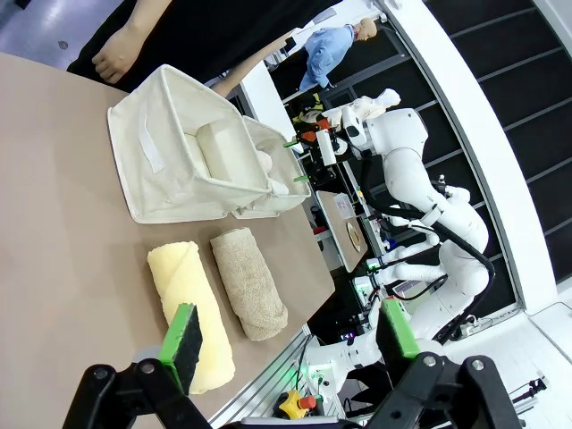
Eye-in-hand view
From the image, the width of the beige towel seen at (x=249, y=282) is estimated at 8.8 centimeters.
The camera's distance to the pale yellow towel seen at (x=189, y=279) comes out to 42.3 centimeters.
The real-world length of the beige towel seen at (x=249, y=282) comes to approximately 20.7 centimeters.
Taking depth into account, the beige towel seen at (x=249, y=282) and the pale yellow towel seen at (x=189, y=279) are 16.2 centimeters apart.
